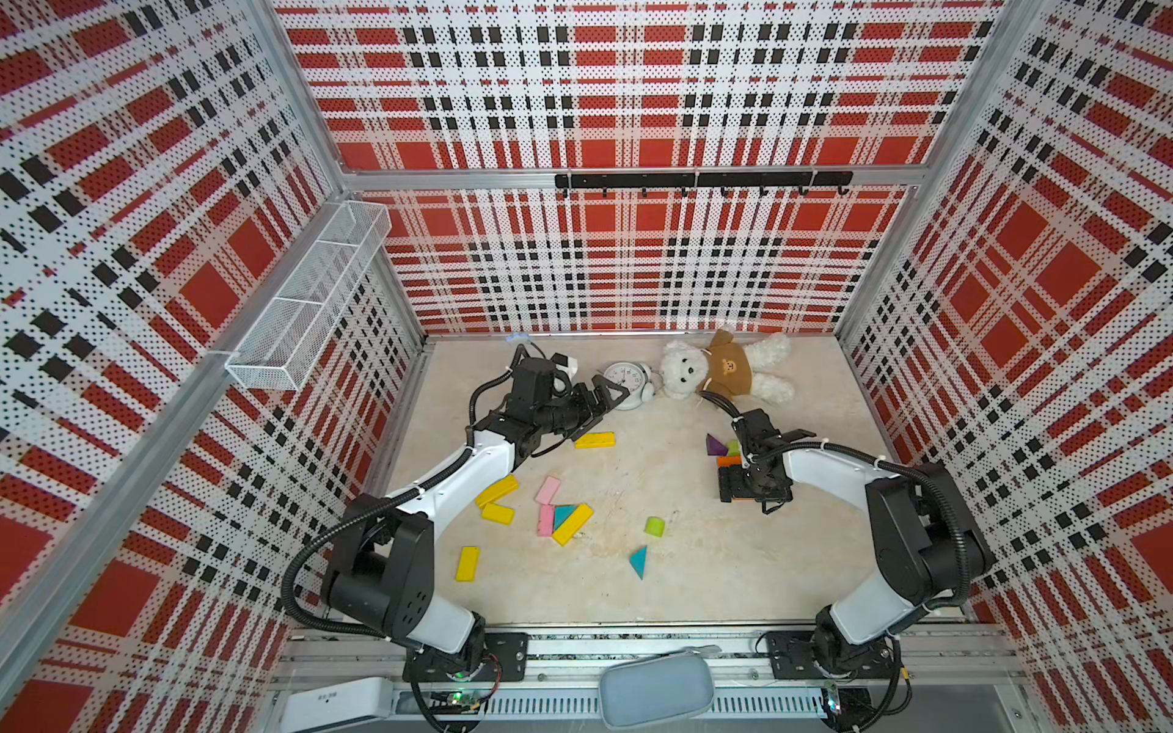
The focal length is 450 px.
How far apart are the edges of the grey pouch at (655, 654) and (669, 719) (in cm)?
8.4
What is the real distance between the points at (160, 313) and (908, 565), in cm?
92.3
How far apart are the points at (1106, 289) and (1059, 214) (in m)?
0.14
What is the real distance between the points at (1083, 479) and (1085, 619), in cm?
19.8
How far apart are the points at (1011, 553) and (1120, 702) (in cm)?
21.0
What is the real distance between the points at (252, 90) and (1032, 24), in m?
1.24
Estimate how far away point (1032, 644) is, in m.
0.72
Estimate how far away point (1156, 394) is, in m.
0.55
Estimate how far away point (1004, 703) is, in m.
0.71
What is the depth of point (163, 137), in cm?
56.8
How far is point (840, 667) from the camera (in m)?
0.68
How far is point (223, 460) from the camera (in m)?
0.65
